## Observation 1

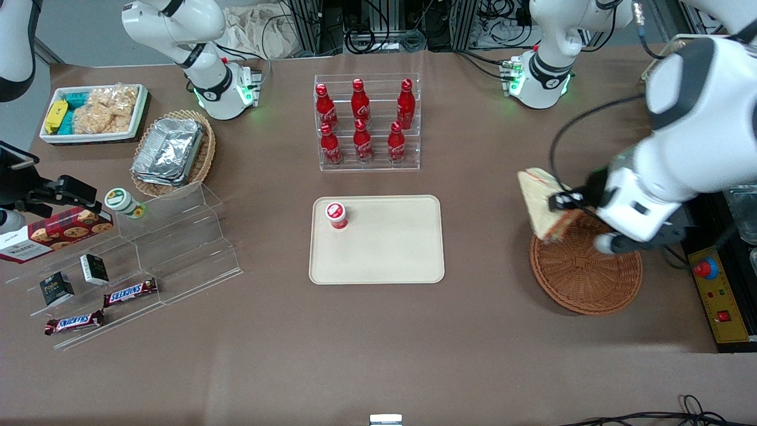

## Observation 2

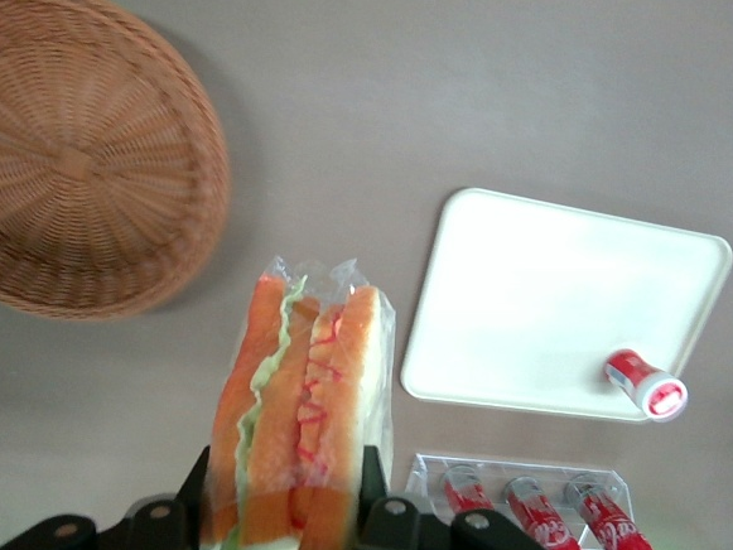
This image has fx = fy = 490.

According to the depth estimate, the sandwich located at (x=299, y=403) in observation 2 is 15 centimeters from the camera.
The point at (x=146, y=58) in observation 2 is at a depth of 42 centimeters.
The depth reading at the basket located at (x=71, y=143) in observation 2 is 46 centimeters.
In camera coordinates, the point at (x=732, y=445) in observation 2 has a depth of 72 centimeters.
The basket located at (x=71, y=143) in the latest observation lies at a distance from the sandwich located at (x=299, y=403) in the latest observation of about 43 centimeters.
